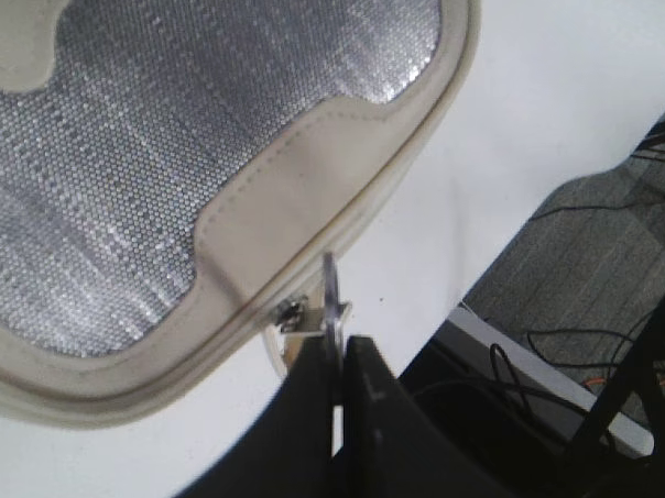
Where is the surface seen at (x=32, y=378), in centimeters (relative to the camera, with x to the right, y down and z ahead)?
(-13.8, 6.0, 25.3)

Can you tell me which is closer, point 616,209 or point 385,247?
point 385,247

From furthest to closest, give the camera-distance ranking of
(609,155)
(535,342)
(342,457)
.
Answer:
(535,342)
(609,155)
(342,457)

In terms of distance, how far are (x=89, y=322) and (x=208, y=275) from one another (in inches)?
2.34

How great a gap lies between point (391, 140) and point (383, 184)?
2.6 centimetres

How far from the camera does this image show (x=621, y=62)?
1.175ft

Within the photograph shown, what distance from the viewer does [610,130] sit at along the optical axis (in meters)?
0.356

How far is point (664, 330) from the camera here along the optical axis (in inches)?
16.16

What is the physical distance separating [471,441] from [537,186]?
289 millimetres

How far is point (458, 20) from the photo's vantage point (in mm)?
322

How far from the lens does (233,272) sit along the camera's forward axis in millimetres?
279

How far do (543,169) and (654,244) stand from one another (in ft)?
3.869

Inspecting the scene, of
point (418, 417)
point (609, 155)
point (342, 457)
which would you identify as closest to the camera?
point (418, 417)

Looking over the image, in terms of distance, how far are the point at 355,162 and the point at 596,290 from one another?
115.6cm

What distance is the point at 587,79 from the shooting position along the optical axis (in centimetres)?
35.1

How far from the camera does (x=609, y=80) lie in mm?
355

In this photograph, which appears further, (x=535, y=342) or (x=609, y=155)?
(x=535, y=342)

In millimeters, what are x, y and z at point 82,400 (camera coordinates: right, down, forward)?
(-118, 72, 260)

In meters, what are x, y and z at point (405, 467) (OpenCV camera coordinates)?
(0.009, 0.028, 0.072)

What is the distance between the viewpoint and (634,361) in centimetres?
44.1

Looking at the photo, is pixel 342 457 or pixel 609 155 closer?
pixel 342 457

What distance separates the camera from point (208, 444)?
27.9 cm
